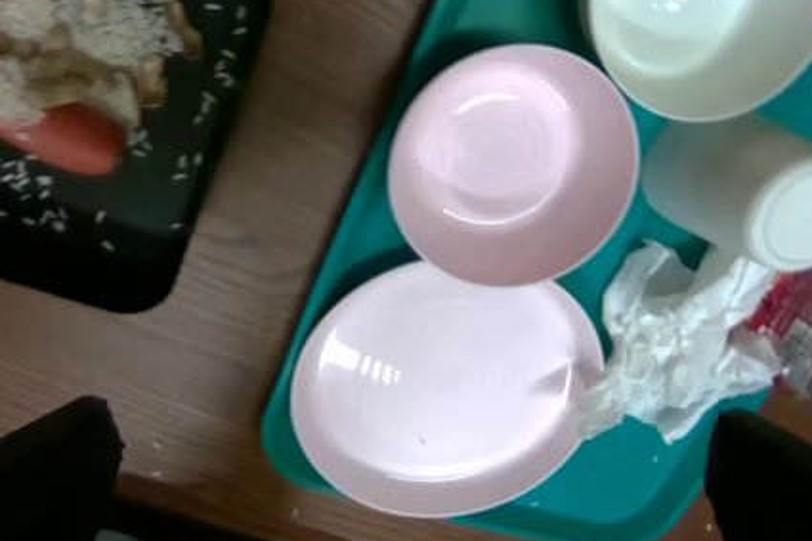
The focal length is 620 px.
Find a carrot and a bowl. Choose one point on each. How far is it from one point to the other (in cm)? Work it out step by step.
Carrot: pixel (75, 140), depth ≈ 28.3 cm
Bowl: pixel (512, 165), depth ≈ 33.6 cm
Gap across the image ≈ 20.9 cm
Depth gap = 33.6 − 28.3 = 5.3 cm
Total distance = √(gap across the image² + depth gap²) = √(20.9² + 5.3²) = 21.6 cm
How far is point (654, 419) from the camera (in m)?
0.407
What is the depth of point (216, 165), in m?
0.320
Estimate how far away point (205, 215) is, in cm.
33.2
